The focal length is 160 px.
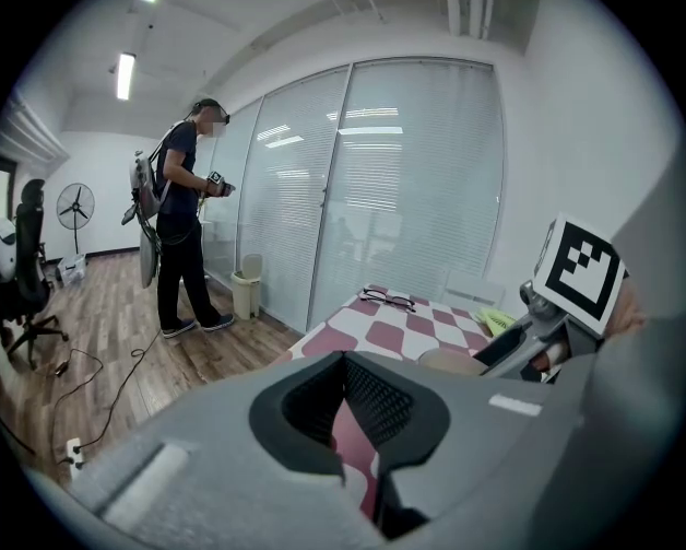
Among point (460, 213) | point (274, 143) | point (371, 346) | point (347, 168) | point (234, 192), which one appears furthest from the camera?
point (234, 192)

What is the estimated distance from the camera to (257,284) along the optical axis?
1347mm

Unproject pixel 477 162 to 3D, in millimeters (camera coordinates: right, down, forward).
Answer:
(743, -621, 646)

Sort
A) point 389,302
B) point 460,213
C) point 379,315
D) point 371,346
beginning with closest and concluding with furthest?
1. point 371,346
2. point 379,315
3. point 389,302
4. point 460,213

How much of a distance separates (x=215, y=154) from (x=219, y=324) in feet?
7.528

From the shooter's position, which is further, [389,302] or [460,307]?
[460,307]

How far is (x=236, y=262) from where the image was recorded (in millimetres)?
1642

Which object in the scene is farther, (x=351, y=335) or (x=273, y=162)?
(x=273, y=162)

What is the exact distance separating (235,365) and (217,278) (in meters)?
1.550

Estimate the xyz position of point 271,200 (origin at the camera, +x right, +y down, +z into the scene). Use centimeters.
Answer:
(-62.1, -64.5, 128.9)

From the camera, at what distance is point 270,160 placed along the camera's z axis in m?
1.232

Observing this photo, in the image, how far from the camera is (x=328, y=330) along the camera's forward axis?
0.267m

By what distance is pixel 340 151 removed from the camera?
0.969 meters

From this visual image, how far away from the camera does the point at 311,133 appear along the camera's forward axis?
102.6cm

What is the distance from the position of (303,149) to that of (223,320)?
155.1cm

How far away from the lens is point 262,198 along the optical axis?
1329mm

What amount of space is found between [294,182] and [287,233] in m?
0.412

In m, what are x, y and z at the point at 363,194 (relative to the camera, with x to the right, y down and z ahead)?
(0.126, -0.508, 0.964)

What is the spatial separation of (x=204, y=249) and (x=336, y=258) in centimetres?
222.5

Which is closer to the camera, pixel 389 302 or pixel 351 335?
pixel 351 335

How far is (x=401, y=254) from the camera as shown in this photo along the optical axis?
3.053ft

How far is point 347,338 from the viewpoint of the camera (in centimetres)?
25.6

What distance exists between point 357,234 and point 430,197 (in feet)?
1.598
